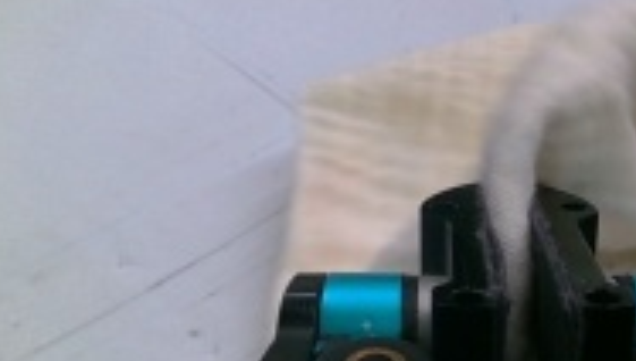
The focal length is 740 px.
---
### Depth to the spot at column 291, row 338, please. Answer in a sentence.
Along the camera's viewing axis, the spot at column 291, row 338 is 0.08 m out.

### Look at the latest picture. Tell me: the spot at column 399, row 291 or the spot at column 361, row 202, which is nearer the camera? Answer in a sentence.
Between the spot at column 399, row 291 and the spot at column 361, row 202, the lens is nearest to the spot at column 399, row 291.

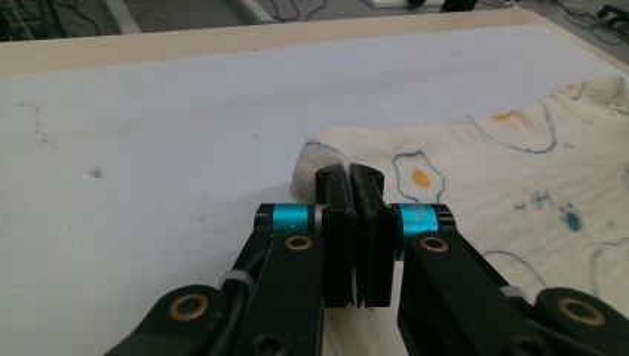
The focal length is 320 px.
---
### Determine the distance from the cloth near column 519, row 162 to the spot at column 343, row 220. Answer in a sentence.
The direct distance between the cloth near column 519, row 162 and the spot at column 343, row 220 works out to 0.19 m.

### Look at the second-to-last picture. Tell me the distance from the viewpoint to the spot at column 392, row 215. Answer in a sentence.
Looking through the camera, the spot at column 392, row 215 is about 0.19 m away.

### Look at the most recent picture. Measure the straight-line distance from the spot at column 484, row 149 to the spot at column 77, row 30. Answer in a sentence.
Taking depth into account, the spot at column 484, row 149 and the spot at column 77, row 30 are 1.66 m apart.

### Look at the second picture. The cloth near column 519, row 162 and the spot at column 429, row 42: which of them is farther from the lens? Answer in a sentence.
Between the cloth near column 519, row 162 and the spot at column 429, row 42, the one lying at greater depth is the spot at column 429, row 42.

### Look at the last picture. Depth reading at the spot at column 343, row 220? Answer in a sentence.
The spot at column 343, row 220 appears at a camera distance of 0.08 m.

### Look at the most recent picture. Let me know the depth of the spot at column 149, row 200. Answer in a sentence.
From where the picture was taken, the spot at column 149, row 200 is about 0.15 m away.

